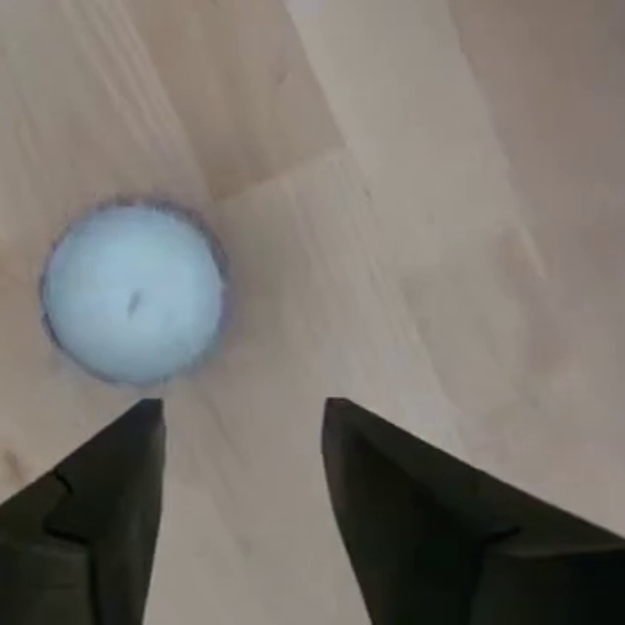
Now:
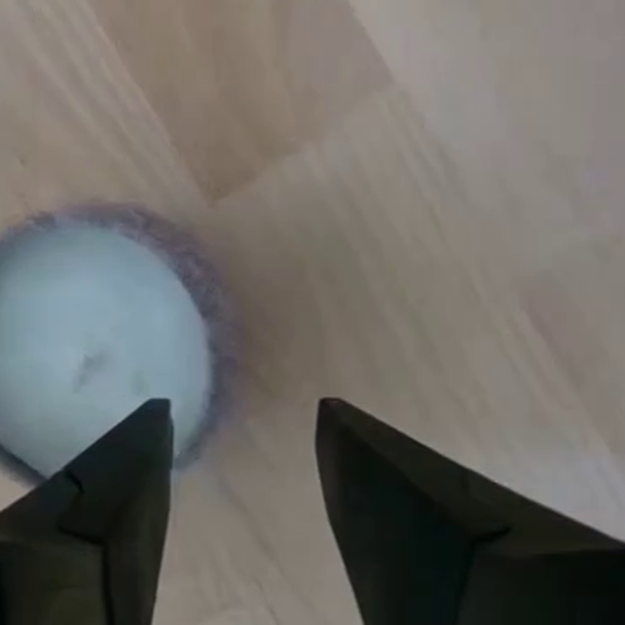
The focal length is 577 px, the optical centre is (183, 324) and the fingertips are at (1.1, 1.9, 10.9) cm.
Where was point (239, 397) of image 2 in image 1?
[229, 334]
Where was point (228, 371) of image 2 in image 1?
[222, 316]
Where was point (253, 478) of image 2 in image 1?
[230, 393]
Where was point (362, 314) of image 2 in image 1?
[309, 291]
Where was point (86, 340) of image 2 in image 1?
[137, 287]
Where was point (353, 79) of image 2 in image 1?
[318, 133]
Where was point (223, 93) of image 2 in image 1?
[232, 124]
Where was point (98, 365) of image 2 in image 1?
[144, 305]
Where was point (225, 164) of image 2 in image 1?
[228, 177]
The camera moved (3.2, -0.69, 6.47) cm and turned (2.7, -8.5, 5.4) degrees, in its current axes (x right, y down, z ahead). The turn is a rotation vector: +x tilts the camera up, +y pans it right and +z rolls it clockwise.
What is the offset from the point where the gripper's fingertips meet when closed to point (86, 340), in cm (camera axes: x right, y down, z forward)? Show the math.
In image 1: (137, 287)
Lens distortion: small
Corrected for the turn = (137, 287) rotated by (-2.7, 8.5, -5.4) degrees = (221, 315)
Shift in x = 221 − 86 = 135 px
Pixels from centre = 221 − 183 = 38 px
Depth = (focal length × move right − pixels from centre × move ahead) / shift = (577 × 3.2 − 38 × 6.47) / 135 = (1846.4 − 245.86) / 135 = 1600.54 / 135 = 11.9 cm
Right of the camera = (x − centre x) × depth / focal length = (86 − 183) × 11.9 / 577 = -2.0 cm
Down from the camera = (y − centre y) × depth / focal length = (340 − 324) × 11.9 / 577 = 0.3 cm
From the fingertips = (right, down, depth) − fingertips = (-2.0, 0.3, 11.9) − (1.1, 1.9, 10.9) = (-3.1, -1.6, 1.0) cm
Would closing now pinch that exact spot? maybe
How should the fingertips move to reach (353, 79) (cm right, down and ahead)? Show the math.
In image 1: (318, 133)
Lens distortion: small
Corrected for the turn = (318, 133) rotated by (-2.7, 8.5, -5.4) degrees = (391, 139)
Shift in y = 139 − 79 = 60 px
Pixels from centre = 139 − 324 = -185 px
Depth = (focal length × move down − pixels from centre × move ahead) / shift = (577 × (-0.69) − (-185) × 6.47) / 60 = (-398.13 − (-1196.95)) / 60 = 798.82 / 60 = 13.3 cm
Right of the camera = (x − centre x) × depth / focal length = (353 − 183) × 13.3 / 577 = 3.9 cm
Down from the camera = (y − centre y) × depth / focal length = (79 − 324) × 13.3 / 577 = -5.6 cm
From the fingertips = (right, down, depth) − fingertips = (3.9, -5.6, 13.3) − (1.1, 1.9, 10.9) = (2.8, -7.5, 2.4) cm
Would closing now pinch that exact spot? no
